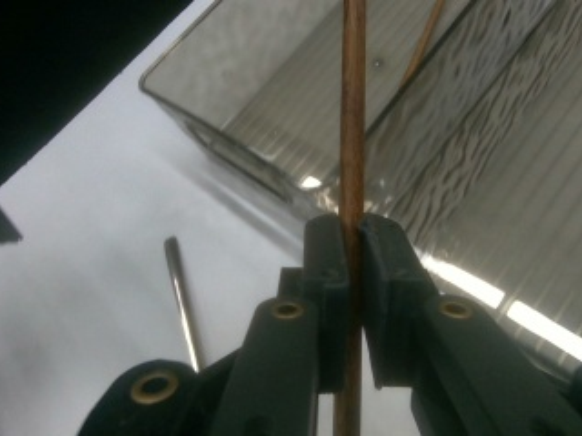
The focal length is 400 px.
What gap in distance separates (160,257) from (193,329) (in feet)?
0.201

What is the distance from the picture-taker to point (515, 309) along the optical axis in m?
0.189

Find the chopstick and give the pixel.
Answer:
(350, 137)

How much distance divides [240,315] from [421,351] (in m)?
0.187

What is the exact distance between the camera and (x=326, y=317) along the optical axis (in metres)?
0.070

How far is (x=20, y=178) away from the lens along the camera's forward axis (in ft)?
1.220

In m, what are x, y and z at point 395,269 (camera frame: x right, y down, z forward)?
(0.020, 0.010, 0.073)

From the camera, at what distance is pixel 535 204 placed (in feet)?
0.676

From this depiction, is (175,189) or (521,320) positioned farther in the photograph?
(175,189)

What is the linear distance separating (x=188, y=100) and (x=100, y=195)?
0.115m

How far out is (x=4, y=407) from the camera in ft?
0.887

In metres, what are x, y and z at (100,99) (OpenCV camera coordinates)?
(-0.180, -0.114, 0.386)

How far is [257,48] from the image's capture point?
11.75 inches

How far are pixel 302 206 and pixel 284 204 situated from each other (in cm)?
3.9

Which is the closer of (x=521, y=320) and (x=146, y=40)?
(x=521, y=320)

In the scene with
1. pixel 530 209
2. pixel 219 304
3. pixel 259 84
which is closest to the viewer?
pixel 530 209

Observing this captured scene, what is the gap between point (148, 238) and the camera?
0.292 metres

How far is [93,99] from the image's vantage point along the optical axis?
0.403 m
